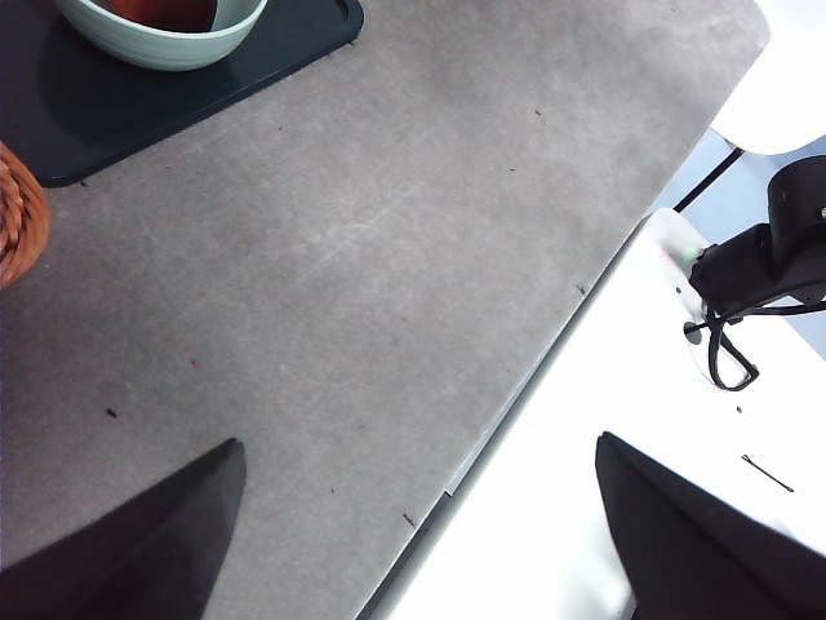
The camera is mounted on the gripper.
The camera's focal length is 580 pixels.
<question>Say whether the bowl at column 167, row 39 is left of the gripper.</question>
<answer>yes</answer>
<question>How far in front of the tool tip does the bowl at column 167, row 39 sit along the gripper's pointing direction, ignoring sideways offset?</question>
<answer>21.9 cm</answer>
